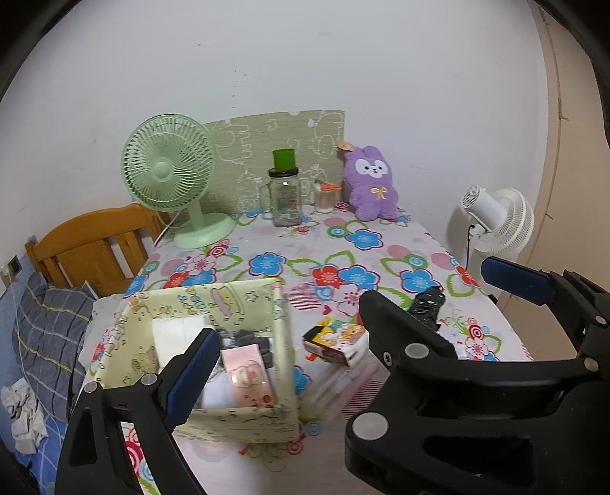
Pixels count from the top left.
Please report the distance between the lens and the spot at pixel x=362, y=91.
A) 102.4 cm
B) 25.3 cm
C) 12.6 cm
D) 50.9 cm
D

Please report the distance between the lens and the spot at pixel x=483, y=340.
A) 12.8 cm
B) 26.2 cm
B

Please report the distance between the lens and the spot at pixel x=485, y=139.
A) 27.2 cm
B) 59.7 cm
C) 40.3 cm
B

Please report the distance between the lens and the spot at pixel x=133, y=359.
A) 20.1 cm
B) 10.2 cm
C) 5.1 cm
A

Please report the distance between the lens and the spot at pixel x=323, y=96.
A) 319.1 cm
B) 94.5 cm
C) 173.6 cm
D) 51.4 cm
D

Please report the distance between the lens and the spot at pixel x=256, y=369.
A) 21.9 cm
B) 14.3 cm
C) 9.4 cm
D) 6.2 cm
A

